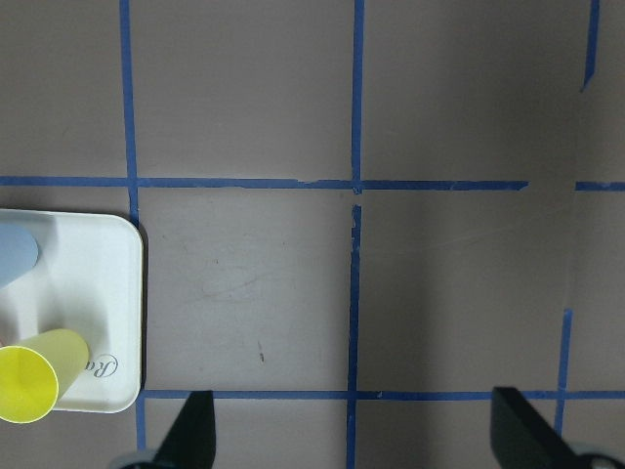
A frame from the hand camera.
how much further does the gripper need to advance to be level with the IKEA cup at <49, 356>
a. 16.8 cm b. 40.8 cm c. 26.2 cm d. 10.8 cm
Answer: c
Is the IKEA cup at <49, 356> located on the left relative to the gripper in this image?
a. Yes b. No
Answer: a
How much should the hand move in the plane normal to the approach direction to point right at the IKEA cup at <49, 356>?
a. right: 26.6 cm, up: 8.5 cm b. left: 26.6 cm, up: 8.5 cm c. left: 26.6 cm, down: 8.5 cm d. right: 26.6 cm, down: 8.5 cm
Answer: c
